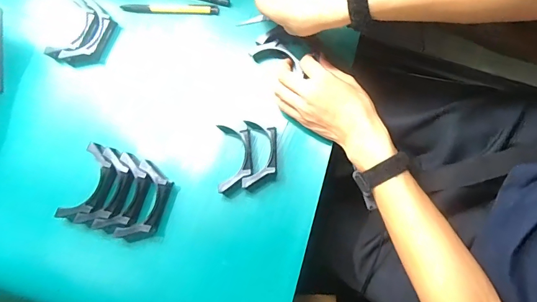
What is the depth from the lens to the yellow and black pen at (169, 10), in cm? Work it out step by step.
Edge pixels: (122, 9), (219, 10)
True size across the view ≈ 13.7 cm
Size in the image = √((219 − 122)² + (10 − 9)²) = 97 px
Focal length ≈ 370 px
Distance from the camera = focal length × true size / size in the image = 370 × 13.7 / 97 = 52.3 cm
